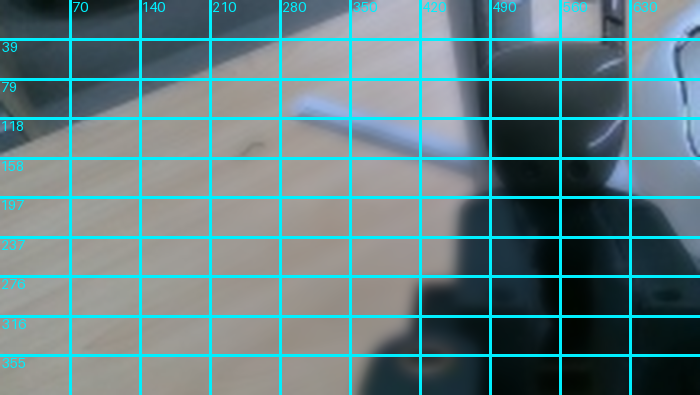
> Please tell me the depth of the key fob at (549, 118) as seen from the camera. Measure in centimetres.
10.6 centimetres
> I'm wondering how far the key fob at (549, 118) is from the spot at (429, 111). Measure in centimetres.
33.1 centimetres
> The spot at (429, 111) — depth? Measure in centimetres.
43.4 centimetres
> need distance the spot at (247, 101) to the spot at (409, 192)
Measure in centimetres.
14.5 centimetres
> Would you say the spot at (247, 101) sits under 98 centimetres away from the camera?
yes
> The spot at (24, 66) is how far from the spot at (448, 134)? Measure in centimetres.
153.9 centimetres
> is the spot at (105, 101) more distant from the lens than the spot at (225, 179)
yes
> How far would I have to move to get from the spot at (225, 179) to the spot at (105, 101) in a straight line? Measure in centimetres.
123.0 centimetres
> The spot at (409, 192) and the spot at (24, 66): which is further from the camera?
the spot at (24, 66)
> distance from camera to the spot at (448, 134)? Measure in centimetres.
41.7 centimetres
